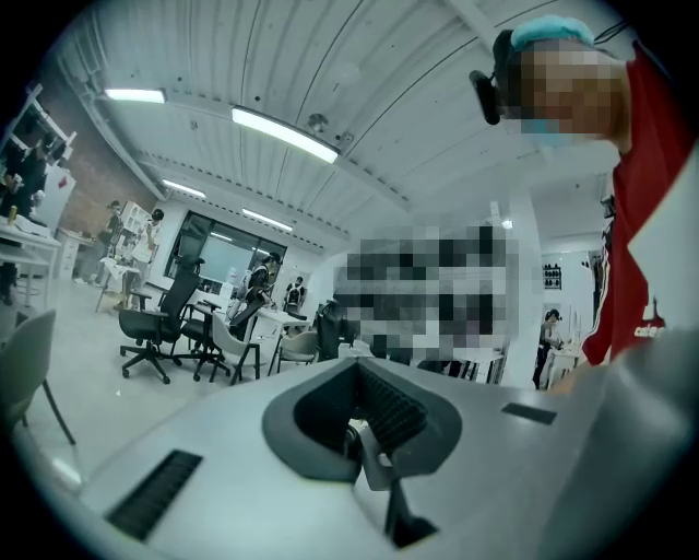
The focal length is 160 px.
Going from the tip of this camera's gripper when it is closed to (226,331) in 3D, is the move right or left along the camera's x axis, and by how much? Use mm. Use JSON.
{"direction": "left", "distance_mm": 985}

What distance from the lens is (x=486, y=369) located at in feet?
2.195

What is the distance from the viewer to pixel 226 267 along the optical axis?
425.0 centimetres

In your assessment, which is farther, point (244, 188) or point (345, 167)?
point (244, 188)

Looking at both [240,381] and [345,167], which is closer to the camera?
[240,381]

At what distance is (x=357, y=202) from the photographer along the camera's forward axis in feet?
8.994

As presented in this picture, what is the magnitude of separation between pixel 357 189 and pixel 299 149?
1.040 m

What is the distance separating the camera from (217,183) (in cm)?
257.5

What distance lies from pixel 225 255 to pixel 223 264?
10.71 inches

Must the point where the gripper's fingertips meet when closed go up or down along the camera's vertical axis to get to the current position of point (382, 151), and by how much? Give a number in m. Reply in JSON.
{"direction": "up", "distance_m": 1.536}

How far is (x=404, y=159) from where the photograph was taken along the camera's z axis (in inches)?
65.42

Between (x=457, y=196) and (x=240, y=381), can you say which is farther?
(x=457, y=196)

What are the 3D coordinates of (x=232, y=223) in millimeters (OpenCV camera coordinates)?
(-3654, -1647, 4211)

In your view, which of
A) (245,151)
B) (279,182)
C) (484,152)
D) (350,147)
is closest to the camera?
(484,152)

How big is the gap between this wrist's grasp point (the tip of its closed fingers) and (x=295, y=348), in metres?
1.751

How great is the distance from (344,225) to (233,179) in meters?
2.596

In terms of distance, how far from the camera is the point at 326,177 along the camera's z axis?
2.290 meters

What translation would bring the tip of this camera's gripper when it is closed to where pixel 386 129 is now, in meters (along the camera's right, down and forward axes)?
(0.338, -1.597, 1.244)

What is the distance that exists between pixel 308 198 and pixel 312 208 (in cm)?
32.3

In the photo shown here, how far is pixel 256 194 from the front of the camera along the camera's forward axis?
117.15 inches

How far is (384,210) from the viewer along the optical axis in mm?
2760

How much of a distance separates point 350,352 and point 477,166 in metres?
2.531

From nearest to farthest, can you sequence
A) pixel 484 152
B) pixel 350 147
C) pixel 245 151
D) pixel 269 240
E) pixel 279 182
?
pixel 484 152 < pixel 350 147 < pixel 245 151 < pixel 279 182 < pixel 269 240

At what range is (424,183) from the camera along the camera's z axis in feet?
6.321

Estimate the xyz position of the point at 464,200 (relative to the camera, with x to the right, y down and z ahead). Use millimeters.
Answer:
(1581, -1094, 1944)

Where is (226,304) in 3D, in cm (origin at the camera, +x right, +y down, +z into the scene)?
(-343.5, 72.6, 382.4)

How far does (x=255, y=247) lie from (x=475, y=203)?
18.009 ft
